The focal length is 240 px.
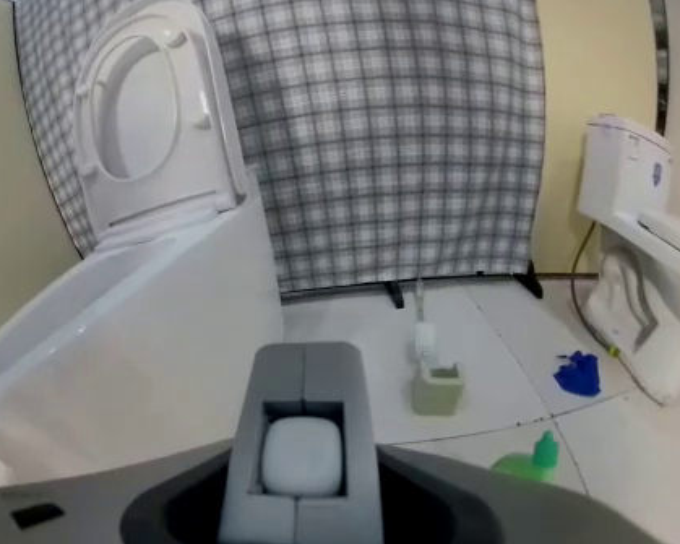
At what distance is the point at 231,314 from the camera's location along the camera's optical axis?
379 millimetres

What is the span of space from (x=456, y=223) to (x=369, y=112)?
41.8 cm

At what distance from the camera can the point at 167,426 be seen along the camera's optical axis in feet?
0.652

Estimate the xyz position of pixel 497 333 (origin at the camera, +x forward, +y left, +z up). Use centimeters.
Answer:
(66.3, -47.2, -16.4)

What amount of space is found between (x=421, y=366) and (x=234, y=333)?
36.6 cm

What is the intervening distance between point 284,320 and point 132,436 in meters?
0.641

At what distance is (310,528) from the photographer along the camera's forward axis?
1.70 inches

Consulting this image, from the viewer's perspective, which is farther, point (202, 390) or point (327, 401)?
point (202, 390)

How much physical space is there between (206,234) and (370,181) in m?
0.520

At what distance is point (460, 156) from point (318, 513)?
83.6 cm

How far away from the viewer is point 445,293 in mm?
868

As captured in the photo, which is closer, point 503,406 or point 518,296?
point 503,406

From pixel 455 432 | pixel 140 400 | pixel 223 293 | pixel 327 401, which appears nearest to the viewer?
pixel 327 401

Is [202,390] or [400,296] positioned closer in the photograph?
[202,390]

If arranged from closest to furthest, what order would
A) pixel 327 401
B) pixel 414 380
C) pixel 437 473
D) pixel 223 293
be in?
pixel 437 473 → pixel 327 401 → pixel 223 293 → pixel 414 380

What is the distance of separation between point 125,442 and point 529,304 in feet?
3.562

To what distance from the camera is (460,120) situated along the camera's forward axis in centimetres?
63.9

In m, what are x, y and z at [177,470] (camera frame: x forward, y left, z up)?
(0.048, 0.048, -0.057)

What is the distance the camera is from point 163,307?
22.4 centimetres

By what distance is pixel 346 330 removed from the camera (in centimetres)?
72.9

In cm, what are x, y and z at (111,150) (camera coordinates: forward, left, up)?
(41.4, 50.4, 31.2)

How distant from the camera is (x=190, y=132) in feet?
1.250

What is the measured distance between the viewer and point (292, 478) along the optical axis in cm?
5.6
